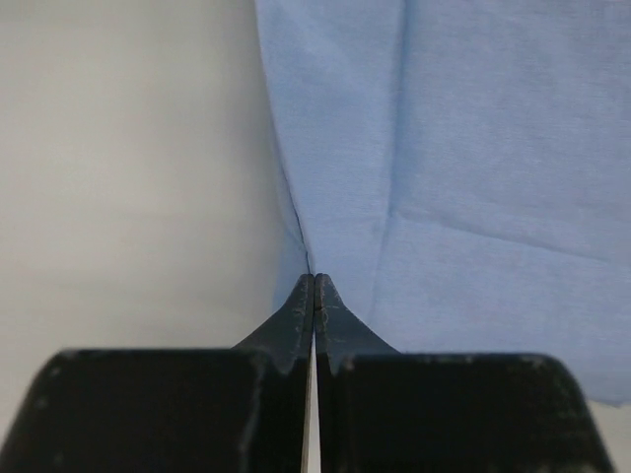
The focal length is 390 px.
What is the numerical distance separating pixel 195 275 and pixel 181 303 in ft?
0.072

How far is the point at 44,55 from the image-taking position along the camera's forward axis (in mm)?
213

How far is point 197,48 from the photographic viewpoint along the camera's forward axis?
20.0 cm

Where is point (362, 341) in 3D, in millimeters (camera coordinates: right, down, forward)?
(9, 22, 84)

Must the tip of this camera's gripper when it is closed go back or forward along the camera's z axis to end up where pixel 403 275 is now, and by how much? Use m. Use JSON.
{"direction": "forward", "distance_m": 0.063}

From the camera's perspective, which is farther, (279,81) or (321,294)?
(279,81)

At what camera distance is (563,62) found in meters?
0.177

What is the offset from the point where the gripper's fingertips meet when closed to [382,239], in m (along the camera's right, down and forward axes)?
(0.036, -0.018, 0.058)

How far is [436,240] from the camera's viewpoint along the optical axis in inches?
8.12

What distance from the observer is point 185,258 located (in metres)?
0.232

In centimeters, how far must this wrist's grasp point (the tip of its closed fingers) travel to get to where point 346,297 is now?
7.1

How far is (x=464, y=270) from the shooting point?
0.686 ft

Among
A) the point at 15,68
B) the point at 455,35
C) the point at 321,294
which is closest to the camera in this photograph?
the point at 321,294

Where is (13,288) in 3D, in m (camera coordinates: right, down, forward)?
(-0.206, 0.033, 0.257)

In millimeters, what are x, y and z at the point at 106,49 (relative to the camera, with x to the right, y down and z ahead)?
(-115, -103, 207)

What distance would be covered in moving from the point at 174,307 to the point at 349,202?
0.130 meters

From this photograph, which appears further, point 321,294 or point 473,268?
point 473,268

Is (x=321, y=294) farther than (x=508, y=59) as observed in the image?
No

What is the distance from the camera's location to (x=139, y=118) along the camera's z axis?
214mm

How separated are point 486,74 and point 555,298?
0.123 m

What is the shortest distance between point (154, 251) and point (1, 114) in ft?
0.392

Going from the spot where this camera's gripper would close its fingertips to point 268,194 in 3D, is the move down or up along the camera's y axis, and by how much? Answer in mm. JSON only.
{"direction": "up", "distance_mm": 43}

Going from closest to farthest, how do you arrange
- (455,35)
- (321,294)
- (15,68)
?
(321,294) → (455,35) → (15,68)

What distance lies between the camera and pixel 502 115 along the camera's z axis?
0.615 feet

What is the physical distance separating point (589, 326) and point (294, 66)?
0.207 metres

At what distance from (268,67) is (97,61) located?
0.099 meters

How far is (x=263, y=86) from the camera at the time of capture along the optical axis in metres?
0.199
